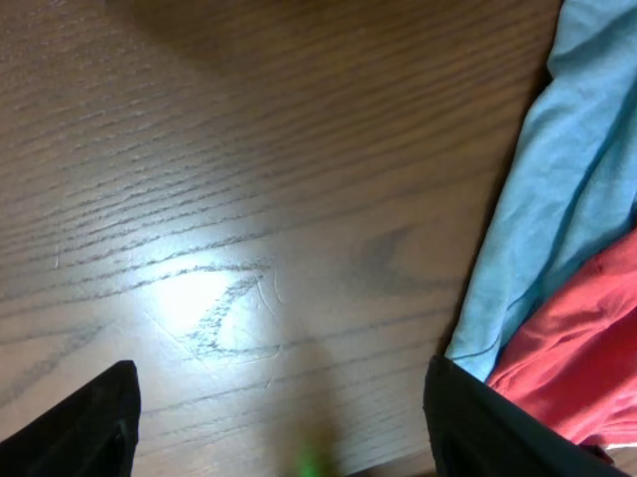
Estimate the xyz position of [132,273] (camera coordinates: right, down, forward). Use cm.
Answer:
(-8.9, 1.7, 19.8)

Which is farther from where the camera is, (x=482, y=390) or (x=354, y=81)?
(x=354, y=81)

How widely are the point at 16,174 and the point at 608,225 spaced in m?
0.274

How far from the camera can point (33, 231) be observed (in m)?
0.180

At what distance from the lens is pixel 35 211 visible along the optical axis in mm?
177

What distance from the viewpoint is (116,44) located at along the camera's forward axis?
0.160 metres

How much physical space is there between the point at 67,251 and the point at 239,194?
0.084 metres

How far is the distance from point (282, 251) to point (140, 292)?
0.072 m

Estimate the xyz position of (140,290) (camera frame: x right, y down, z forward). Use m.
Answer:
(-0.087, 0.026, 0.203)

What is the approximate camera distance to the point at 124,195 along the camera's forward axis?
183mm

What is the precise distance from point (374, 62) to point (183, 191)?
0.327ft

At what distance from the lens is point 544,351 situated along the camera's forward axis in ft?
0.796

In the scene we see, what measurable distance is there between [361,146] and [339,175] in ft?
0.054

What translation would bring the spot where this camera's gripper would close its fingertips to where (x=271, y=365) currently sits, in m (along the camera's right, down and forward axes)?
(-0.017, 0.036, 0.142)

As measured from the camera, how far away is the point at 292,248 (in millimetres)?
211

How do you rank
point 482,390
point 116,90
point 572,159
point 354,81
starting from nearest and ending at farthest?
point 482,390
point 116,90
point 354,81
point 572,159

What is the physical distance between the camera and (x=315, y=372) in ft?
0.804

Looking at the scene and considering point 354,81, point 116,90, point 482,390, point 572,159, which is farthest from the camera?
point 572,159

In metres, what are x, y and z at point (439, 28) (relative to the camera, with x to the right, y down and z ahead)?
(0.051, -0.089, 0.185)

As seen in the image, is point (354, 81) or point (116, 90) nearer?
point (116, 90)

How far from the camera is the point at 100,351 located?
0.211 meters

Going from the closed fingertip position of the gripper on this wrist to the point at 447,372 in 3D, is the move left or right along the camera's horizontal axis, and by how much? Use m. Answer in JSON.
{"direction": "right", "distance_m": 0.034}

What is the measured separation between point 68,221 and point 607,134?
0.255 m

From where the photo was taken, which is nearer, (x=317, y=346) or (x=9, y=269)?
(x=9, y=269)

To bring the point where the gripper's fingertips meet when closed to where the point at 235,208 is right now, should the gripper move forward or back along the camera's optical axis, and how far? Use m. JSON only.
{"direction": "forward", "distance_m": 0.102}

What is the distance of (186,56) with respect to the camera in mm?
167

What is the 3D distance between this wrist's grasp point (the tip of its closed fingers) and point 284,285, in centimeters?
12.5
